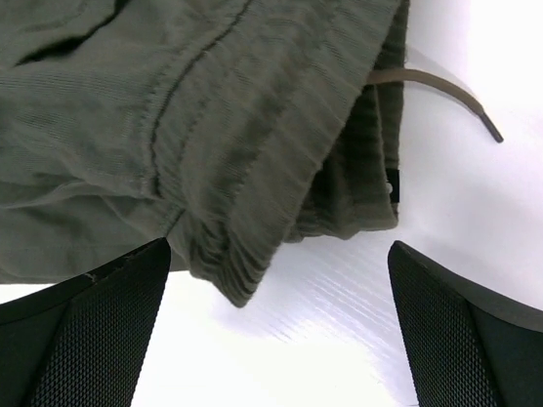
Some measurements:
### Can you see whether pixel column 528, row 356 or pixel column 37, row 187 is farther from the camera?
pixel column 37, row 187

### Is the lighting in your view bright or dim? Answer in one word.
Bright

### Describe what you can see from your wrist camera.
A dark olive-green piece of fabric, probably a garment, lies bunched up with ribbed edging and a thin cord sticking out to the right. It rests on a plain white surface. Two dark, textured gripper fingers reach in from the bottom corners.

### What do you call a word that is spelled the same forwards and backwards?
A palindrome

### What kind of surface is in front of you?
It is a plain, smooth white surface.

